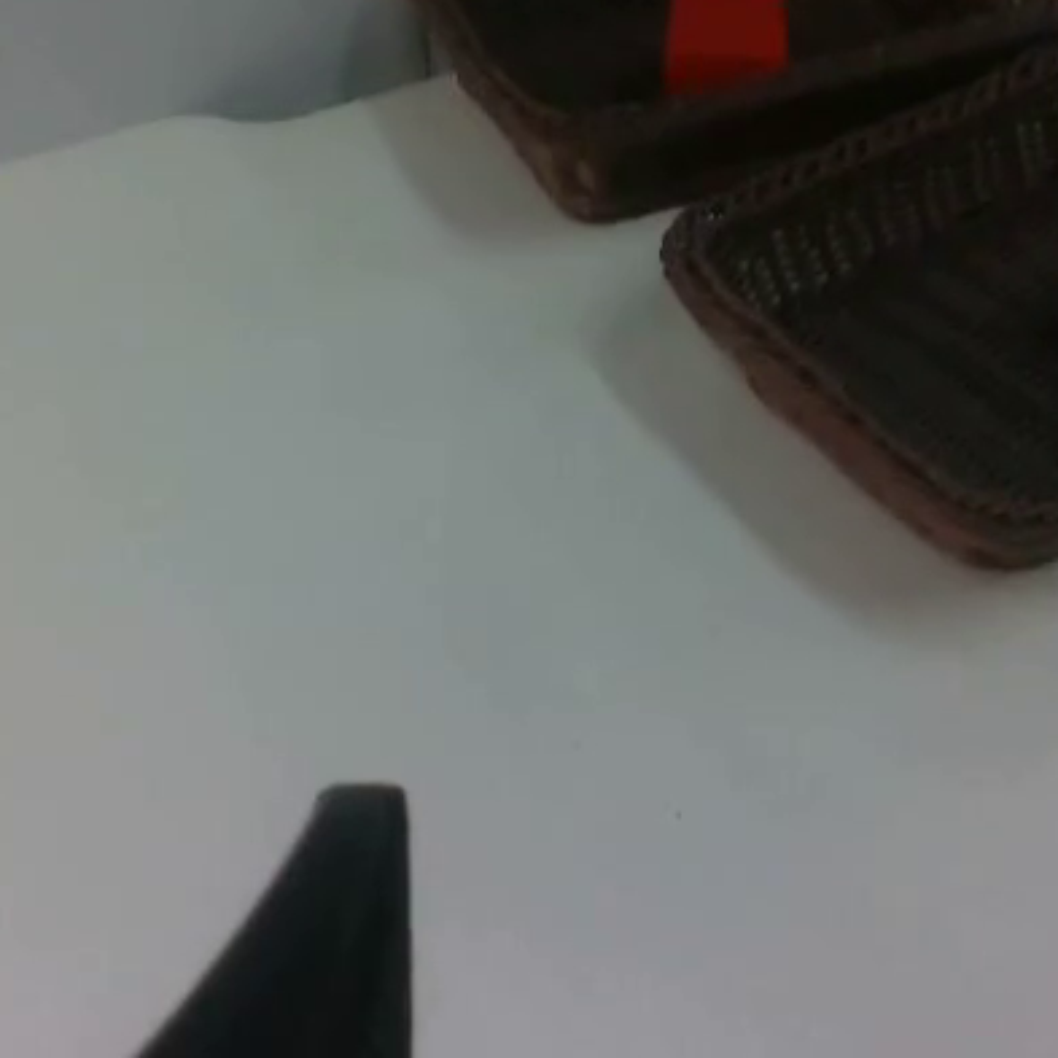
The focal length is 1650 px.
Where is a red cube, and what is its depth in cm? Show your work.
Pixel: (722, 30)
Opposite edges: (666, 36), (787, 36)
Apparent size = 787 − 666 = 121 px
True size ≈ 4.9 cm
Depth = focal length × true size / apparent size = 1650 × 4.9 / 121 = 66.8 cm
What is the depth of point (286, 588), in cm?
57.0
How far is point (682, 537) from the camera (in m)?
0.579
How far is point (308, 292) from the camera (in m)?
0.680
